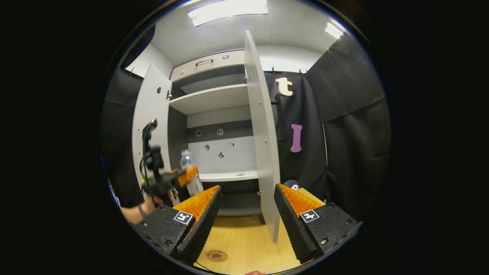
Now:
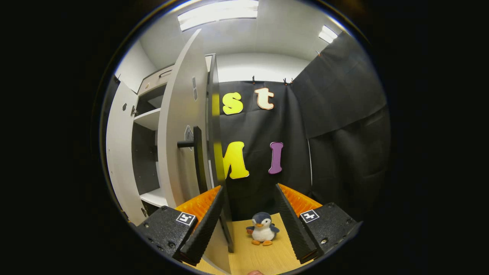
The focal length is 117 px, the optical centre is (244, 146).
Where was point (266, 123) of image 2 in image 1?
[287, 108]
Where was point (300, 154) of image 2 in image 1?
[316, 135]
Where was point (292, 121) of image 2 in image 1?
[309, 106]
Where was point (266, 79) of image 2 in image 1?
[284, 70]
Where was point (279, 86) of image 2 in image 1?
[295, 76]
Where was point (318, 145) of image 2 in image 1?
[331, 128]
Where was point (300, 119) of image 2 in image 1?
[316, 105]
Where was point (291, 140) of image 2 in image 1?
[308, 123]
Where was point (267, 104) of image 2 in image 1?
[287, 91]
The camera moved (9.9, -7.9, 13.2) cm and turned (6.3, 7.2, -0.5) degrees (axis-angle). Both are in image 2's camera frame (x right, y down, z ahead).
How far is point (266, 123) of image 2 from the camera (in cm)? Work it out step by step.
Same point in image 1: (287, 108)
Lens distortion: too large to triangulate
Depth ≈ 87.3 cm
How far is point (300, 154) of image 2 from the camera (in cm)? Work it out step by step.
Same point in image 1: (316, 135)
Lens distortion: too large to triangulate
Depth ≈ 87.5 cm
